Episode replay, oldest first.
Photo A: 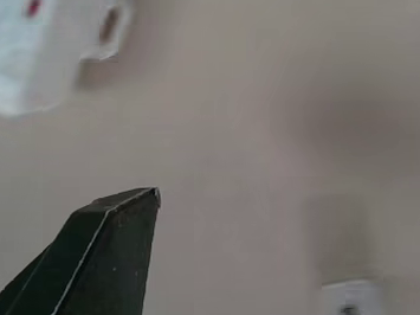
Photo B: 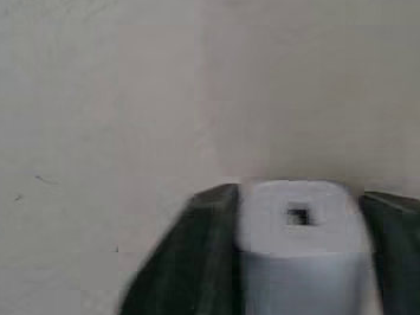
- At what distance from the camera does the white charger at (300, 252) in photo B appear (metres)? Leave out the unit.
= 0.080
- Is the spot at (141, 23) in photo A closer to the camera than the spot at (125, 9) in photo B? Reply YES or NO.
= NO
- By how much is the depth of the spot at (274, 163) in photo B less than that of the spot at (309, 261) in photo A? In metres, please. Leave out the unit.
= 0.056
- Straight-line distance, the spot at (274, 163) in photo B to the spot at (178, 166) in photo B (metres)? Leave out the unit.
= 0.021
